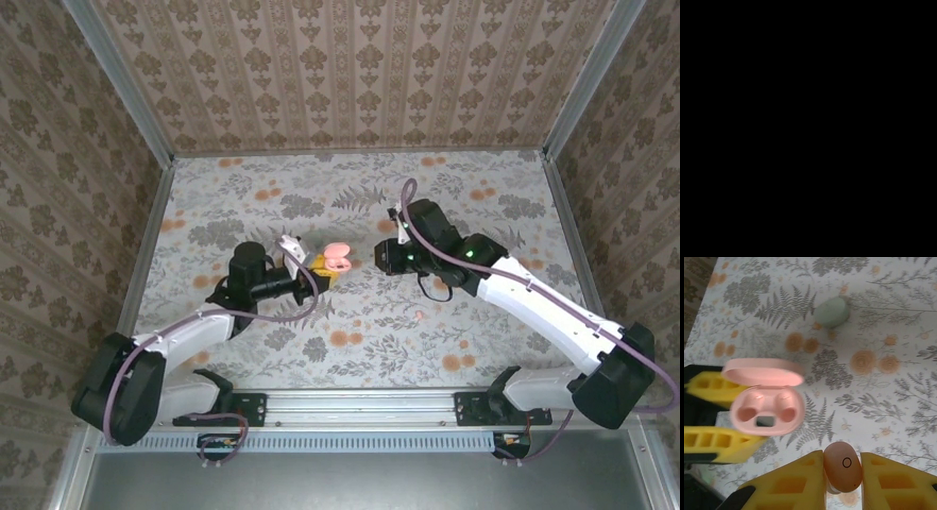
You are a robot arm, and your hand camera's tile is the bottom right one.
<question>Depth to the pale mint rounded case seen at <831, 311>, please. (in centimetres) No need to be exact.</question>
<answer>34 cm or so.</answer>
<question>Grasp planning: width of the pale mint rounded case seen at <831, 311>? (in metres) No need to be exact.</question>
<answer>Probably around 0.06 m.</answer>
